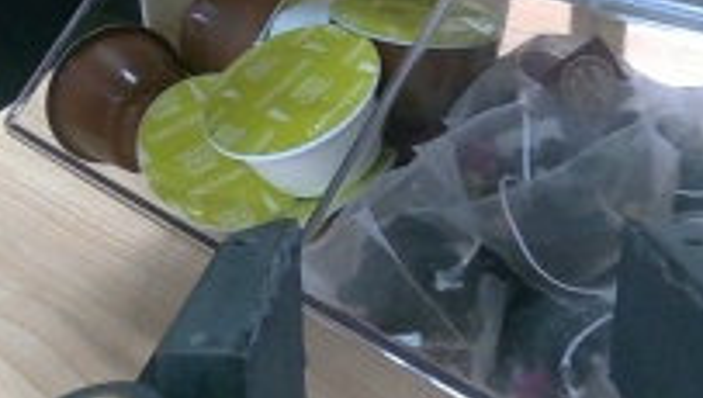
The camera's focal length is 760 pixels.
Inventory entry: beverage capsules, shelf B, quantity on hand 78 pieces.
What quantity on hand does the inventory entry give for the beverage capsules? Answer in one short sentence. The entry lists 78 pieces on hand.
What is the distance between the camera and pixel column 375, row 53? 0.212 metres
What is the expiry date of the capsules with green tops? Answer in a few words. I can't tell from the photo.
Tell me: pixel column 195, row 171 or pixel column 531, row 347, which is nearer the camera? Pixel column 531, row 347
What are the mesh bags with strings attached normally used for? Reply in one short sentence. They are normally steeped in hot water to make a drink such as tea.
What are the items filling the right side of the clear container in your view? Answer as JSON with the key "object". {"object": "tea bags"}
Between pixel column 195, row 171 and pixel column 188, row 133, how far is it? 0.015 metres
